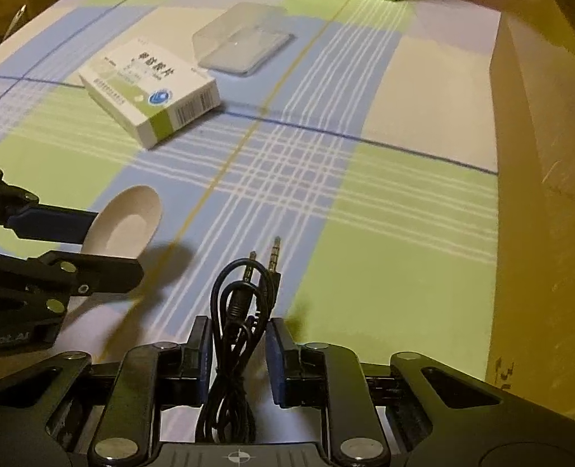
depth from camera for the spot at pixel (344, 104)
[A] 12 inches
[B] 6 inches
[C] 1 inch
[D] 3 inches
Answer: A
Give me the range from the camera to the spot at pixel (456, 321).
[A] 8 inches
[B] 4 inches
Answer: A
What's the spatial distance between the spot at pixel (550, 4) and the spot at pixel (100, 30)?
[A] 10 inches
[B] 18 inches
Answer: B
